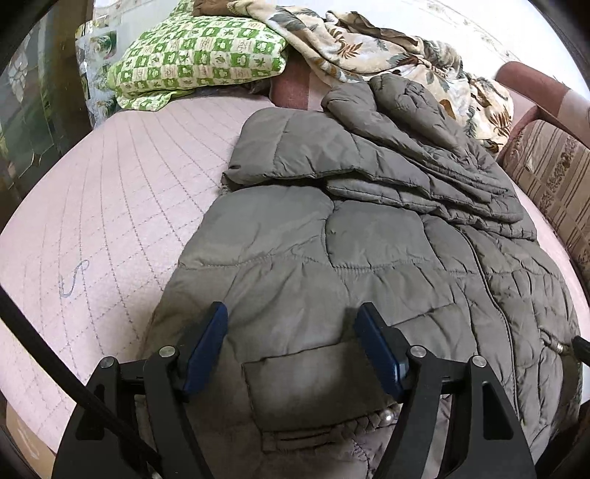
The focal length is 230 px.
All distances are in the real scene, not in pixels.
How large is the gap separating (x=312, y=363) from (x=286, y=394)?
0.021m

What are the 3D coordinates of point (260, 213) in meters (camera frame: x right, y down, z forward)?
(-0.025, -0.024, 0.166)

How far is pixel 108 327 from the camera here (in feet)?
0.377

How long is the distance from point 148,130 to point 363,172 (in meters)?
0.430

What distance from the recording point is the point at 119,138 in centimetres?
32.7

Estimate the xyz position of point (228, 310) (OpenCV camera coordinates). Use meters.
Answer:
(-0.035, 0.034, 0.114)

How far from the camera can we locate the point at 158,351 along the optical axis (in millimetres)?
70

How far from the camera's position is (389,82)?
235 millimetres

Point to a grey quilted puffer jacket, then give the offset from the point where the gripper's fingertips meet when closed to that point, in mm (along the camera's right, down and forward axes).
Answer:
(332,251), offset (26, -31, 18)

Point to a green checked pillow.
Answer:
(200, 56)

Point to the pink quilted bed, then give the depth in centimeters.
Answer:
[111,192], 21.2 centimeters

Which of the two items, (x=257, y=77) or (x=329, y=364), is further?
(x=257, y=77)

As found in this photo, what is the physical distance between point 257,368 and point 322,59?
1.929ft

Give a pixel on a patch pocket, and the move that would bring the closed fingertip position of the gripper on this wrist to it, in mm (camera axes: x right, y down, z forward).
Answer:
[306, 387], offset (6, 33, -38)

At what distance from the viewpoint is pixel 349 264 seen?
142 millimetres

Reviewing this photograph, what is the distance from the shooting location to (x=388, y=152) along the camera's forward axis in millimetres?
187

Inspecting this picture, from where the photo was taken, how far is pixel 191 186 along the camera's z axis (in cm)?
23.0

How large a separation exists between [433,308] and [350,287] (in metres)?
0.057

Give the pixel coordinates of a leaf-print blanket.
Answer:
(369, 48)

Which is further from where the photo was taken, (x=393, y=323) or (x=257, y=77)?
(x=257, y=77)

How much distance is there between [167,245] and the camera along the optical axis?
0.172 m

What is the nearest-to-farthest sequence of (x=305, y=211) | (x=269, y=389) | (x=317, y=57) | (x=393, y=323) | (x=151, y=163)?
(x=269, y=389) → (x=393, y=323) → (x=305, y=211) → (x=151, y=163) → (x=317, y=57)
